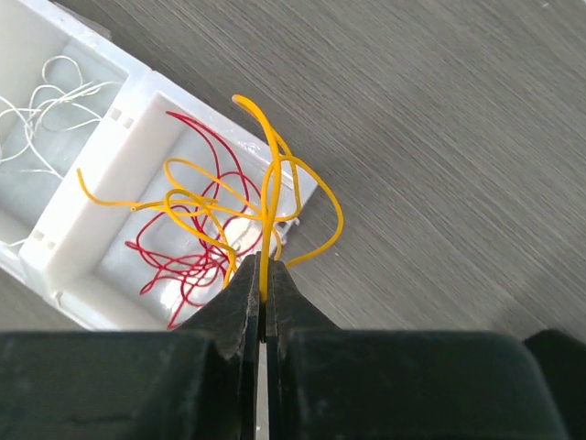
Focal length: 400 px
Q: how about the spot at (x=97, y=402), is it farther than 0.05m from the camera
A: No.
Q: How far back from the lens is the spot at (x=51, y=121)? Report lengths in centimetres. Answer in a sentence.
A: The spot at (x=51, y=121) has a depth from the camera of 30.8cm.
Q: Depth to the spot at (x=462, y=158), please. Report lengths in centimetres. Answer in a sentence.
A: Relative to the camera, the spot at (x=462, y=158) sits at a depth of 31.1cm.
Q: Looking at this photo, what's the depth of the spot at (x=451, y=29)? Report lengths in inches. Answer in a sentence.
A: Measured from the camera, the spot at (x=451, y=29) is 12.2in away.
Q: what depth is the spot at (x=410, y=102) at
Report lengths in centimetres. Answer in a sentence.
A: From the viewpoint of this photo, the spot at (x=410, y=102) is 31.1cm away.
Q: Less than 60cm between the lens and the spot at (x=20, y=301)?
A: Yes.
